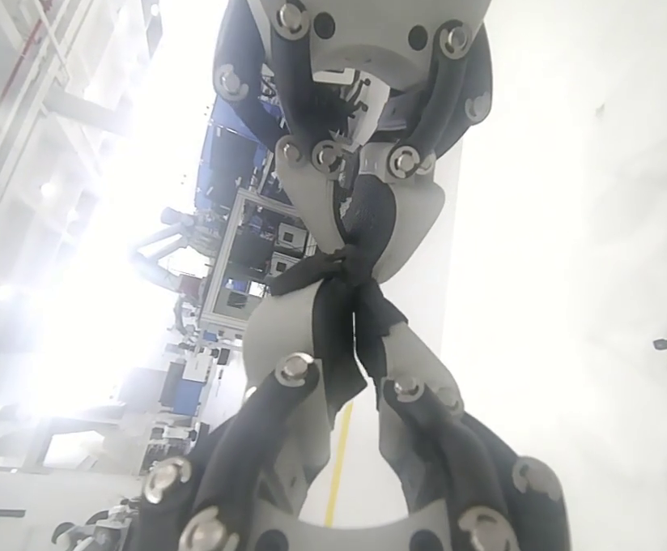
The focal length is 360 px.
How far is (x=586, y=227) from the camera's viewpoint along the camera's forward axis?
0.279 m

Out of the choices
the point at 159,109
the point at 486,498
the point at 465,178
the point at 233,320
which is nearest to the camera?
the point at 486,498

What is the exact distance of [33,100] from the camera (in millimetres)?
5542

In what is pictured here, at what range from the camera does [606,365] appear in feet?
0.762

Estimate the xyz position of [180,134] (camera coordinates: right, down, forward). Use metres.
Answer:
(-2.326, -2.149, 5.884)

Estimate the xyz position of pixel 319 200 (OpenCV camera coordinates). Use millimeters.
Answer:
(-4, -25, 122)

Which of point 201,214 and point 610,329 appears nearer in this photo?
point 610,329

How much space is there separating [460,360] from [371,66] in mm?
331

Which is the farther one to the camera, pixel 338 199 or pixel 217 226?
pixel 217 226

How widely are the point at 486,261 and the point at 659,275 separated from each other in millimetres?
169

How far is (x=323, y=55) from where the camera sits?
0.103 metres

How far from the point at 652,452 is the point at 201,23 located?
22.664ft

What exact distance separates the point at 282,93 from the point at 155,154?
21.713 ft

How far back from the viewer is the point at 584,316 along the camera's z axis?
0.258 meters

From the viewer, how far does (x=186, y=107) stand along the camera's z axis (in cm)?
583.9

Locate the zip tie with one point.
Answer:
(297, 277)

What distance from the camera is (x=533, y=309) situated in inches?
11.95

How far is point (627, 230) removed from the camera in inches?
9.70
